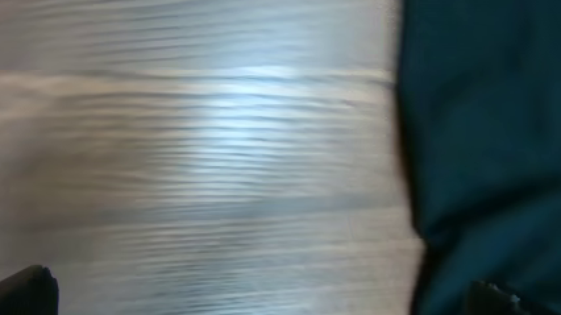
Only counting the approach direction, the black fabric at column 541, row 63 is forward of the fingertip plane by nineteen centimetres.
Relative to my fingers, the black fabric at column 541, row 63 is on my right.
